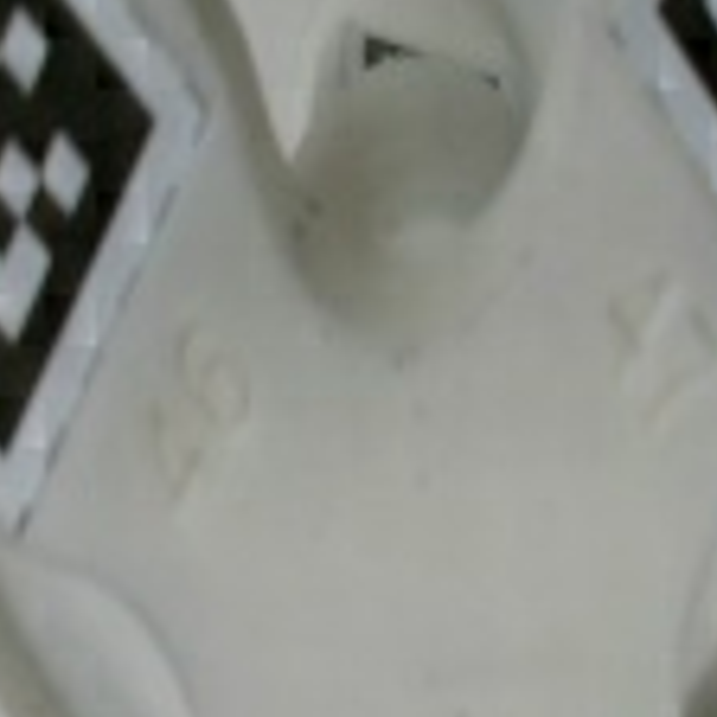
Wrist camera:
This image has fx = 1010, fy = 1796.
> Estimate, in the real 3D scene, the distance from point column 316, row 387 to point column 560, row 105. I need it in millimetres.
22 millimetres.
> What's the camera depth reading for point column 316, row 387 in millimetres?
79 millimetres.
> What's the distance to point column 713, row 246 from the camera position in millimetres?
76 millimetres.
